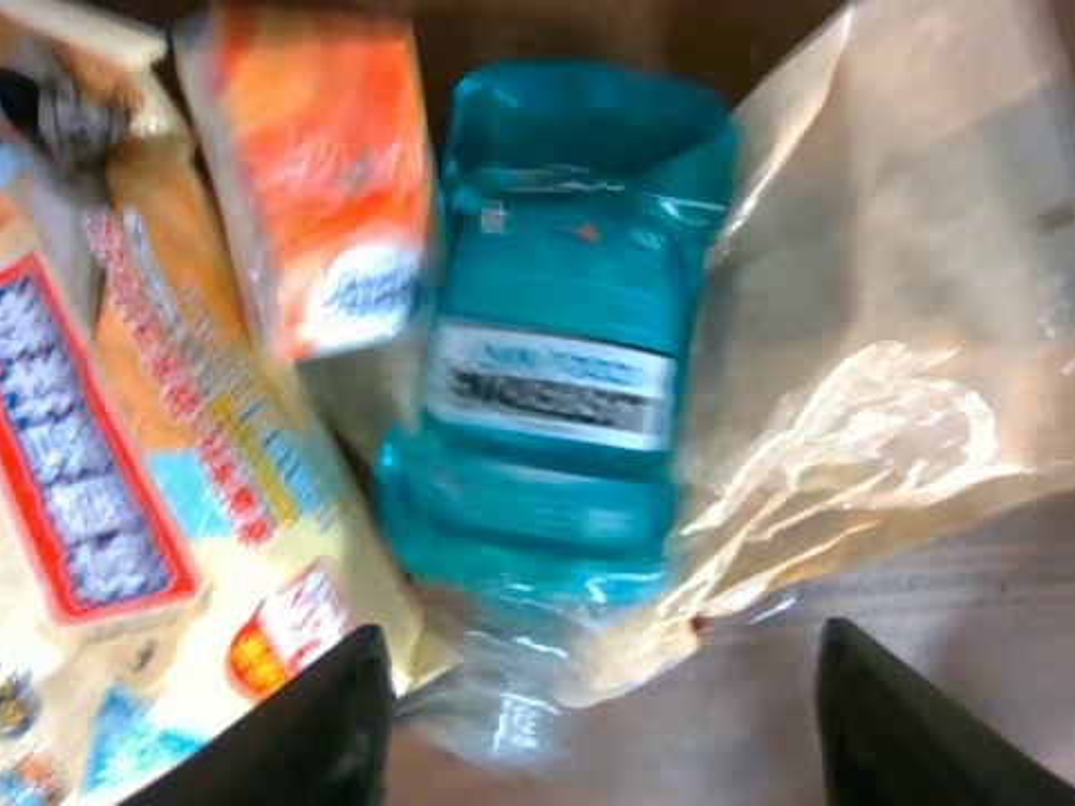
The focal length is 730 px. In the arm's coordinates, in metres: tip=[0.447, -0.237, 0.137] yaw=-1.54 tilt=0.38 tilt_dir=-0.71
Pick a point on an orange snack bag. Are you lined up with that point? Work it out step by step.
Orange snack bag: at (301, 75)
Going straight down, the gripper lands at: (507, 477)
Gap right in the image: about -0.042 m
Gap up in the image: about 0.091 m
Image right, in the arm's axes = (cos(yaw), sin(yaw)) = (cos(-1.54), sin(-1.54)) = (0.031, -1.000)
Image up, in the arm's axes = (-sin(yaw), cos(yaw)) = (1.000, 0.031)
Move = gap right * image right + gap up * image up = -0.042 * (0.031, -1.000) + 0.091 * (1.000, 0.031) = (0.090, 0.045) m
New position = tip + move = (0.447, -0.237) + (0.090, 0.045) = (0.537, -0.192) m
Distance to move = sqrt(0.090^2 + 0.045^2) = 0.101 m
Lined up (within 0.02 m)? 0.101 >= 0.02, so no
